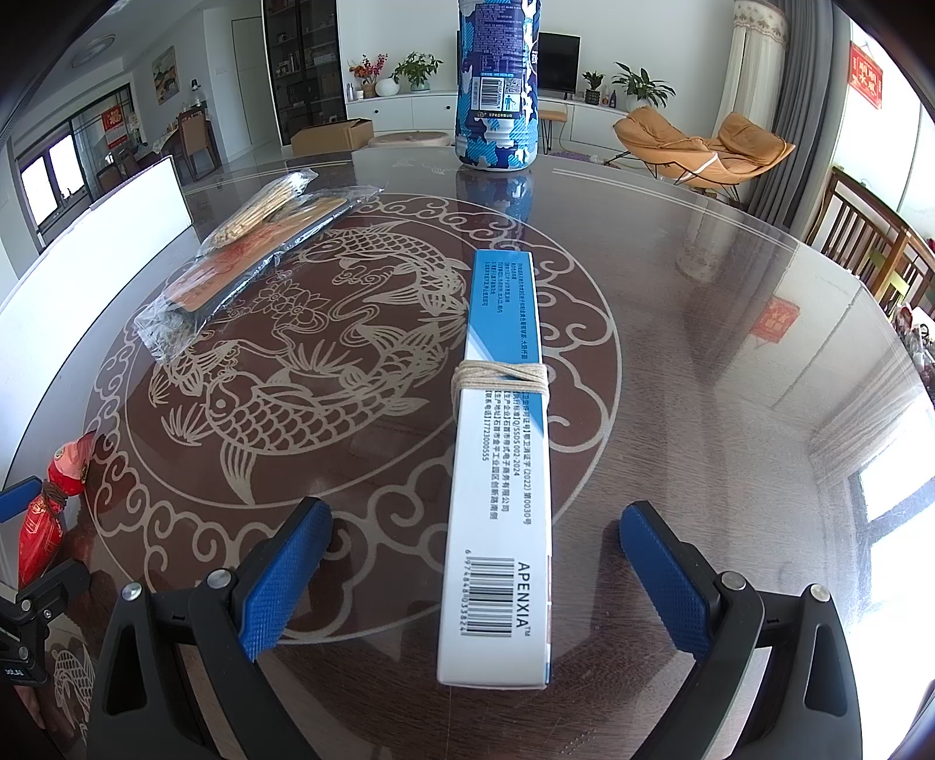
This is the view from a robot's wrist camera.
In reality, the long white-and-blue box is 0.022 m wide.
